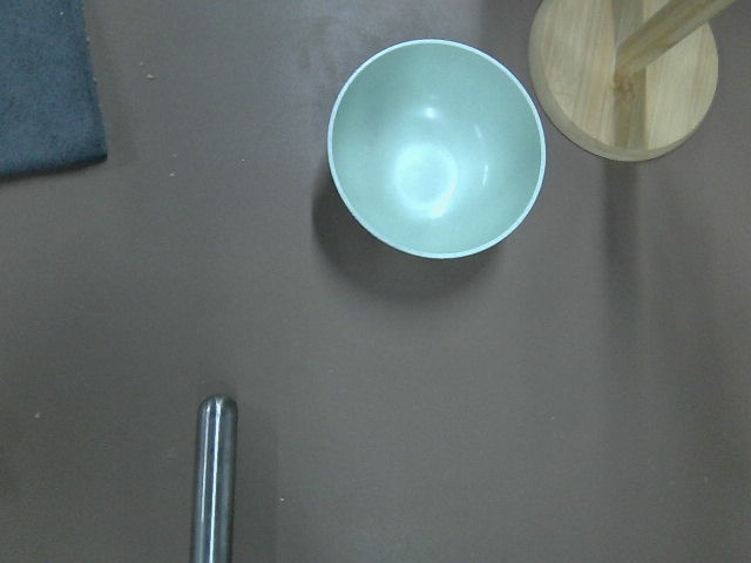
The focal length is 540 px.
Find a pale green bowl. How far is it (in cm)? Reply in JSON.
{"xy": [437, 141], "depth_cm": 37.1}
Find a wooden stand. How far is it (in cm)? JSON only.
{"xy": [624, 69], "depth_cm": 39.2}
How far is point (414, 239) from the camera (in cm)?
34.7
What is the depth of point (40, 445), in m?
0.330
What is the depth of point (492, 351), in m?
0.375
